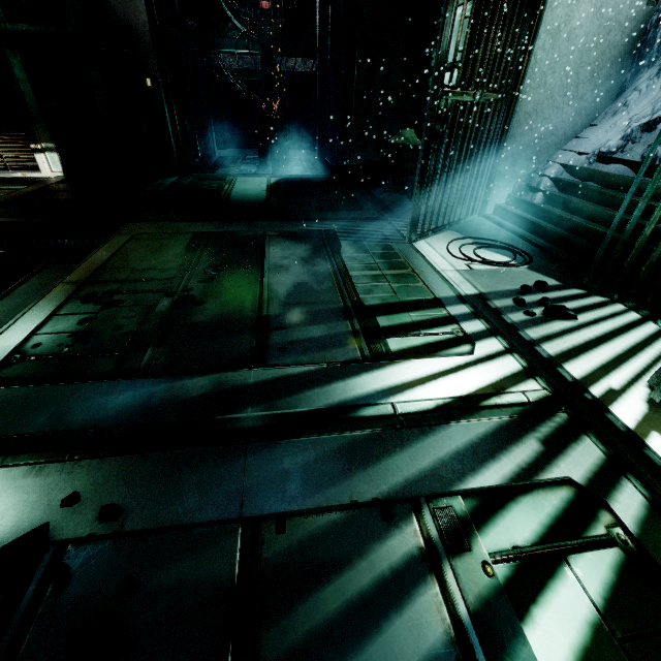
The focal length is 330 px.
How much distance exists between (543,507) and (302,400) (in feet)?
3.99

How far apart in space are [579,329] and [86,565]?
323cm

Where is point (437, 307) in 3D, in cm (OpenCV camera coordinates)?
(90, -20, 278)

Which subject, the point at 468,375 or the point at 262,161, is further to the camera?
the point at 262,161

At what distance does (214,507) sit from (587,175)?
5342mm

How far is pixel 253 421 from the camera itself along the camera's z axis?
5.68 feet

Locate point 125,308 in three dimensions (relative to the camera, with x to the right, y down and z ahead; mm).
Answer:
(-1621, -176, 2613)

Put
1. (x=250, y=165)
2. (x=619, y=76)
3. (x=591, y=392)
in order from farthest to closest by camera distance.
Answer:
1. (x=250, y=165)
2. (x=619, y=76)
3. (x=591, y=392)

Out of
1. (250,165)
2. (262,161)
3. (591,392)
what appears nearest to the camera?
(591,392)

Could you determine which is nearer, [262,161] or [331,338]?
[331,338]

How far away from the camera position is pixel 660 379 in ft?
6.59

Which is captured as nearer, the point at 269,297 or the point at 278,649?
the point at 278,649

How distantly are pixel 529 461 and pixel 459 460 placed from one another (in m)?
0.34

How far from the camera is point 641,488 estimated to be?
4.90 ft

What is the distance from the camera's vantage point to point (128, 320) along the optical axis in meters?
2.47

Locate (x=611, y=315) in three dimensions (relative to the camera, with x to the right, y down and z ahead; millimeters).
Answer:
(2343, -125, 2752)

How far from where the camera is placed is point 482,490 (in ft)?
4.80

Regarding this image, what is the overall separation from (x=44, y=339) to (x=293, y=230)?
283cm

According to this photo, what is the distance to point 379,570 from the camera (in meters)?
1.19

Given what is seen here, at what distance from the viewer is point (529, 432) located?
68.2 inches

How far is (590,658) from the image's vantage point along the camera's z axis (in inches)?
40.3

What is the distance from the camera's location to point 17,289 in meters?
2.98

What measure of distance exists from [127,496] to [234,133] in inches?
434
